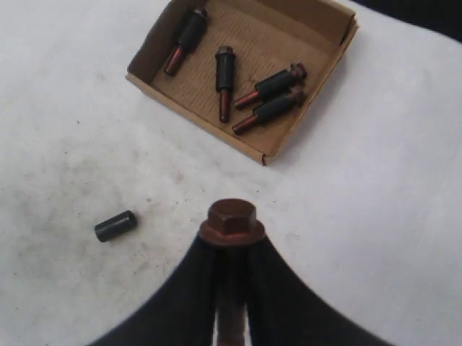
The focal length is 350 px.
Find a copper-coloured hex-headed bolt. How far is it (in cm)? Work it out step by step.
Position in the image: (275, 84)
Edge pixels: (235, 106), (304, 68)
Apparent size = √((304 - 235)² + (106 - 68)²) = 79 px
Real size ≈ 8.0 cm
Depth = focal length · real size / apparent size = 350 · 8.0 / 79 = 35.4 cm
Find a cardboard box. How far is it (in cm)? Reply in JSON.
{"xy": [271, 34], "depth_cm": 38.5}
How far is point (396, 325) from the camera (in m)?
0.31
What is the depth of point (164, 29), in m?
0.36
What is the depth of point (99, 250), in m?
0.35
